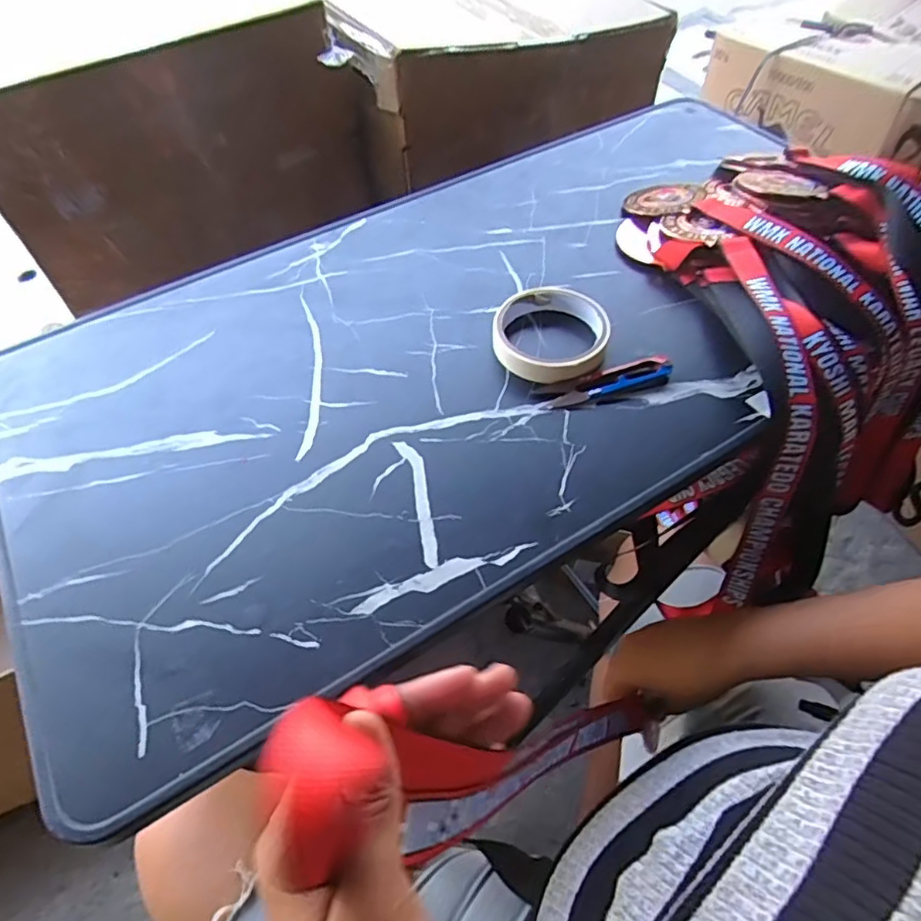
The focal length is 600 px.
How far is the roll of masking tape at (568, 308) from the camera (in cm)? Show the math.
Edge pixels: (492, 335), (611, 335)
Actual size ≈ 9.2 cm
Size in the image = 611 - 492 = 119 px
Depth = focal length · actual size / size in the image = 600 · 9.2 / 119 = 46.4 cm
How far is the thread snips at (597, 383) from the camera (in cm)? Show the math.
Edge pixels: (545, 402), (672, 367)
Actual size ≈ 9.6 cm
Size in the image = √((672 - 545)² + (402 - 367)²) = 132 px
Depth = focal length · actual size / size in the image = 600 · 9.6 / 132 = 43.6 cm
